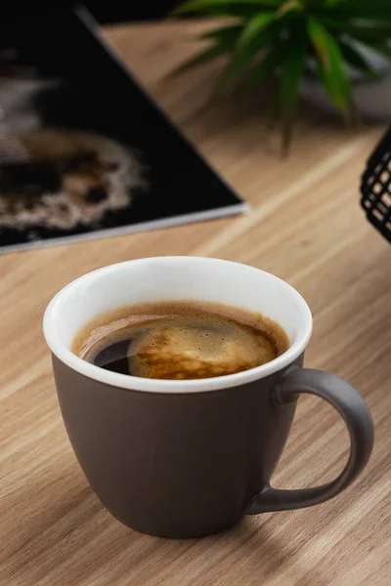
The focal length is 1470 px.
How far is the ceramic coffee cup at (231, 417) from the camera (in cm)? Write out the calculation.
Edges: (60, 409), (368, 409)
Real span ~ 10.4 cm
Apparent span = 368 - 60 = 308 px
Depth = focal length * real span / apparent span = 1470 * 10.4 / 308 = 49.6 cm
